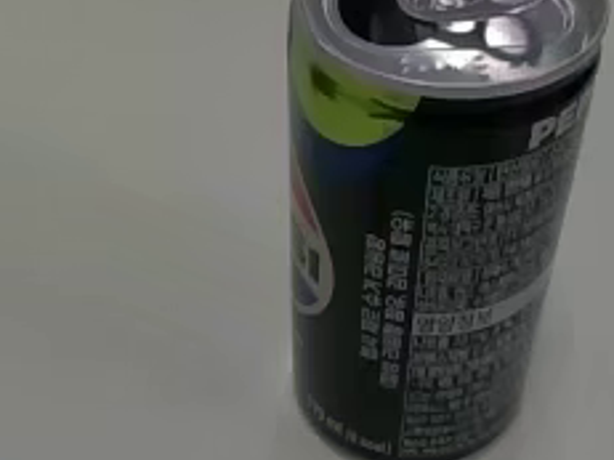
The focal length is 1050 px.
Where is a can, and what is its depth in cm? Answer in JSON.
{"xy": [437, 107], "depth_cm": 15.4}
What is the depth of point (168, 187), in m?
0.284
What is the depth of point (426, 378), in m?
0.199
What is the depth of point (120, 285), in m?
0.258
